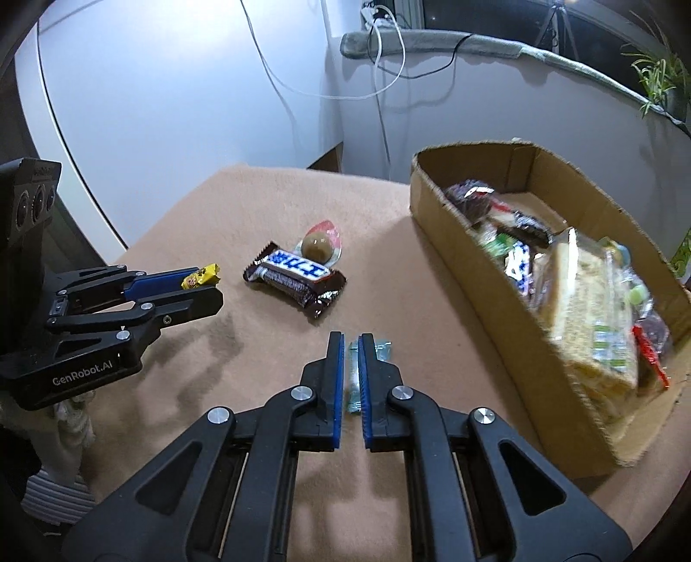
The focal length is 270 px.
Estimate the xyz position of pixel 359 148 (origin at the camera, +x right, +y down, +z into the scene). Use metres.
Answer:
(0.036, -0.356, 0.705)

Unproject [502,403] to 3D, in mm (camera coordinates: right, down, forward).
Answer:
(92, 78, 124)

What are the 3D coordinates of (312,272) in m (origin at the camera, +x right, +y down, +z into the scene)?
(-0.024, 0.000, 0.186)

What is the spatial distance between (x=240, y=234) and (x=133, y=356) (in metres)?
0.188

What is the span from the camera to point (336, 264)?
21.3 centimetres

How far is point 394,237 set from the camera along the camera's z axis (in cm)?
22.5

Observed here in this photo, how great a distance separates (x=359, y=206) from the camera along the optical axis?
0.259 metres

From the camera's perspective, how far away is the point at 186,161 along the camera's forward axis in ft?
1.107

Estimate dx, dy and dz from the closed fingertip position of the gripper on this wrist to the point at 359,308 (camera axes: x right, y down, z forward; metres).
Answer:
(0.007, -0.012, 0.055)

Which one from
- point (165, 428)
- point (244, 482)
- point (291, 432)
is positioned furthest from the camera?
point (165, 428)

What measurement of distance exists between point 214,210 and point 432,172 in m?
0.256

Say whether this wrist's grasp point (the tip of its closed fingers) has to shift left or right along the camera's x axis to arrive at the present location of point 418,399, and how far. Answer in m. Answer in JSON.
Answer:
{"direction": "right", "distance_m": 0.021}

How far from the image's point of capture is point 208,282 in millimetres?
149

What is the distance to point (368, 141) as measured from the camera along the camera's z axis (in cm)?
67.4

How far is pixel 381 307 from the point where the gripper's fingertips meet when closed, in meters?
0.059

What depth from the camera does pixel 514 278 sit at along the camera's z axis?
14.9 cm

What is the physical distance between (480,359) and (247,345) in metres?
0.157

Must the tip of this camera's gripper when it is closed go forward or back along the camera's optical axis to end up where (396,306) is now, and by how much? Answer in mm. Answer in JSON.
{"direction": "forward", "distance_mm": 52}

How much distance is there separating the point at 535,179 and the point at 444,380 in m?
0.242

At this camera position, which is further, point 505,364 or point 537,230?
point 537,230

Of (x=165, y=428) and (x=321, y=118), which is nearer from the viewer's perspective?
(x=165, y=428)

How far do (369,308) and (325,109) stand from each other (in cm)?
60.7

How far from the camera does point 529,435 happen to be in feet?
0.349

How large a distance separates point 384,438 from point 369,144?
0.740 m

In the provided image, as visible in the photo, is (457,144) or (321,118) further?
(321,118)

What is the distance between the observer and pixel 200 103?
0.312 metres

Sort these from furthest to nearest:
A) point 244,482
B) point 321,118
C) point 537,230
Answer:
point 321,118 → point 537,230 → point 244,482
